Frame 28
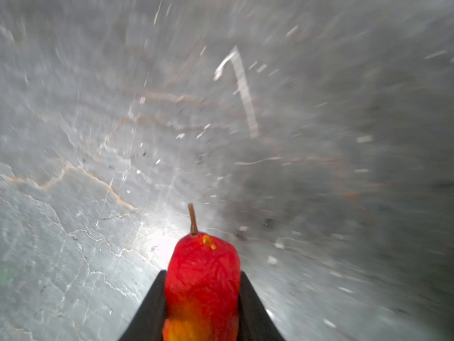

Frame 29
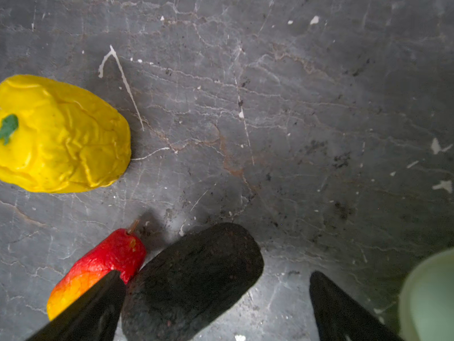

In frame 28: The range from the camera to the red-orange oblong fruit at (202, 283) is 0.07 m.
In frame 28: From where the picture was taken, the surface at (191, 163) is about 0.15 m away.
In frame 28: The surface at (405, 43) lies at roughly 0.14 m from the camera.
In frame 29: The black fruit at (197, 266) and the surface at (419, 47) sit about 0.19 m from each other.
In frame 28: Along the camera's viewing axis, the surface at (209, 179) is 0.15 m out.
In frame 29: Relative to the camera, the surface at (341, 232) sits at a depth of 0.13 m.
